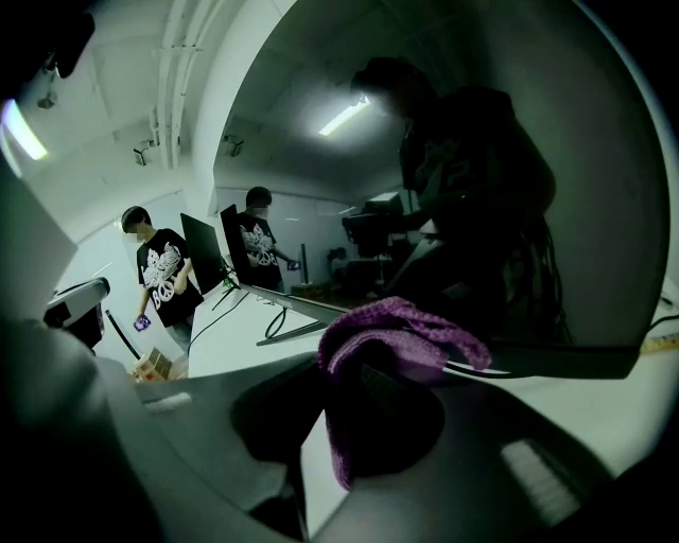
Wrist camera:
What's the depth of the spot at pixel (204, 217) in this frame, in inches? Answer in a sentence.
The camera is separated from the spot at pixel (204, 217) by 88.0 in.
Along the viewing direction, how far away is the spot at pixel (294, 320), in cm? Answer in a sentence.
The z-distance from the camera to the spot at pixel (294, 320) is 38.7 cm.
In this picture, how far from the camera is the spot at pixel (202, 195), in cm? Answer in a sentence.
From the viewpoint of this photo, the spot at pixel (202, 195) is 209.8 cm away.
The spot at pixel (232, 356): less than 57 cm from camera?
yes
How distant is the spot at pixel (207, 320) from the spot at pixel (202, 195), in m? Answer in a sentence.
The spot at pixel (202, 195) and the spot at pixel (207, 320) sit about 2.715 m from each other.
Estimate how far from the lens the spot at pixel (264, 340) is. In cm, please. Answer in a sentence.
Measured from the camera, the spot at pixel (264, 340) is 33.1 cm away.
